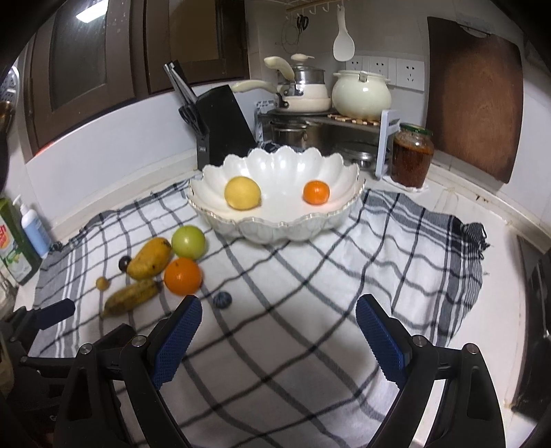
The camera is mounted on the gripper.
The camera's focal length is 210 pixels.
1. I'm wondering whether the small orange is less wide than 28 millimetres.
no
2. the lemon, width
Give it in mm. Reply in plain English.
Edge to edge, the lemon spans 62 millimetres.
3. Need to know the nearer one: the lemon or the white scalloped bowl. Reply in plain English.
Of the two, the lemon and the white scalloped bowl, the one nearest the camera is the white scalloped bowl.
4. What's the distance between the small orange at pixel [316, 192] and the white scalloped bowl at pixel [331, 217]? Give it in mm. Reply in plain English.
The vector from the small orange to the white scalloped bowl has a length of 108 millimetres.
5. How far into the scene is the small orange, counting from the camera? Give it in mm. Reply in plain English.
The depth of the small orange is 340 millimetres.
